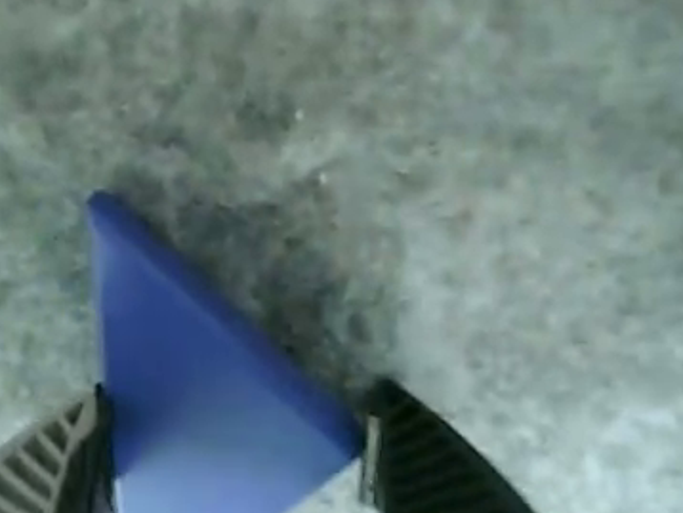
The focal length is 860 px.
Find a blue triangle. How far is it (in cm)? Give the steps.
Position in the image: (227, 437)
Edges: (113, 409), (318, 389)
Apparent size = √((318 - 113)² + (409 - 389)²) = 206 px
Physical size ≈ 2.7 cm
Depth = focal length × physical size / apparent size = 860 × 2.7 / 206 = 11.3 cm
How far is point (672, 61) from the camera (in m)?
0.103
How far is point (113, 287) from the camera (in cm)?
11.1
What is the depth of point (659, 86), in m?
0.105
